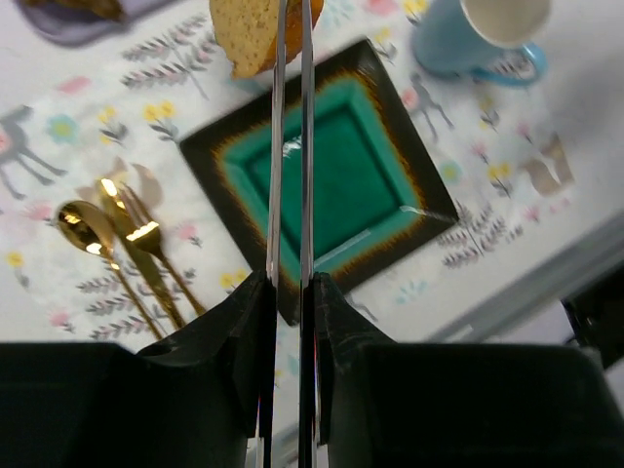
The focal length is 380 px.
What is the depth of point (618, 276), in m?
0.460
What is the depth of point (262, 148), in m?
0.362
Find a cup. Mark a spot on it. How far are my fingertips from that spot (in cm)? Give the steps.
Where the fingertips would meet: pixel (290, 280), depth ≈ 14.9 cm
Cup: pixel (460, 36), depth ≈ 31.2 cm
Forward = object depth - fingertip depth = 31.2 - 14.9 = 16.3 cm
Right of the fingertips ≈ 13.4 cm
Down from the fingertips ≈ -18.3 cm
Straight-line distance = √(forward² + right² + down²) = √(16.3² + 13.4² + (-18.3)²) = 27.9 cm
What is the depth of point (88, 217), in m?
0.336
